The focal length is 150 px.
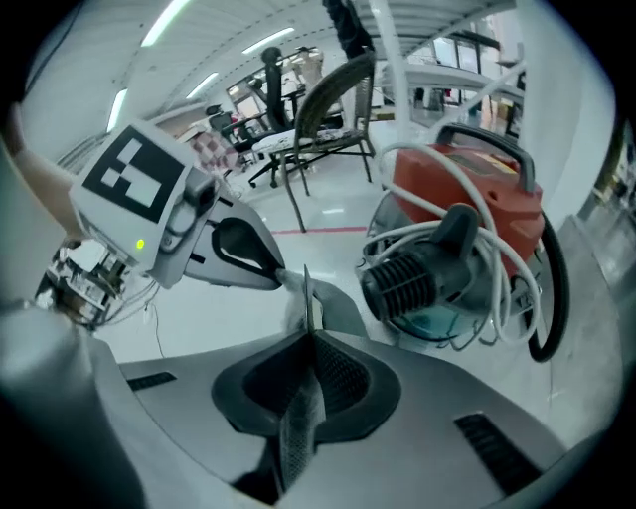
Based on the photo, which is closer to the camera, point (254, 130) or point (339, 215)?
point (339, 215)

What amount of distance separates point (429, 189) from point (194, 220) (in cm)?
21.5

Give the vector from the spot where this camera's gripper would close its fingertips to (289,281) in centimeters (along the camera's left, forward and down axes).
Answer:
(2.4, 5.7, -2.5)

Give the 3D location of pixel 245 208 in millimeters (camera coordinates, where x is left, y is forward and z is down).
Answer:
(83, 159, -55)

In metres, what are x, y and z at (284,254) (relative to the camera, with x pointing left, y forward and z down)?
(0.158, 0.706, -0.006)

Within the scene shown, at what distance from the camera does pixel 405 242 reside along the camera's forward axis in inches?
5.63

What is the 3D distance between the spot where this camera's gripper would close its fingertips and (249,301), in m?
0.577

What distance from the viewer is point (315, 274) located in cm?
58.9

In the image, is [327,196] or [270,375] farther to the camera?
[327,196]

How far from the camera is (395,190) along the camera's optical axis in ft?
0.425

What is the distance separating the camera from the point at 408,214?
0.160m

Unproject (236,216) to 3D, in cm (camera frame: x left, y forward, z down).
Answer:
(8.7, 14.5, -4.3)

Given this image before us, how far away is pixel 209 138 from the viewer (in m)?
0.658

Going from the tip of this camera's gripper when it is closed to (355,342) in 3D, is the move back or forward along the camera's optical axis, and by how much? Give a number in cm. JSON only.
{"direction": "back", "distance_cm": 2.4}

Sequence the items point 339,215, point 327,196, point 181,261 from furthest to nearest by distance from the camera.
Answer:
point 327,196 → point 339,215 → point 181,261

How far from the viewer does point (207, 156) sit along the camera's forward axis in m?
0.689

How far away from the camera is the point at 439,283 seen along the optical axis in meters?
0.100

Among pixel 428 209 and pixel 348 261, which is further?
pixel 348 261

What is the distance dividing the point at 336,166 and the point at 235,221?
51.11 inches

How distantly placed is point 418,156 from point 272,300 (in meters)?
0.597

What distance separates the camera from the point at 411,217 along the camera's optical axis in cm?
15.6

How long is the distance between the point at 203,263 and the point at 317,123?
483 millimetres

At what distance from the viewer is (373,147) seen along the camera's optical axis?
1.631ft

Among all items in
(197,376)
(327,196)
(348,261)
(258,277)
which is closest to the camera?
(197,376)

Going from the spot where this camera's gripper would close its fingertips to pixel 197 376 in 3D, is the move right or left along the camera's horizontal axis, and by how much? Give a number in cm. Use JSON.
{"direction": "left", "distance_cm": 3.9}

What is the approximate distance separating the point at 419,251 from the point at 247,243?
183 mm

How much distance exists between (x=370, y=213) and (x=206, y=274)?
749 mm
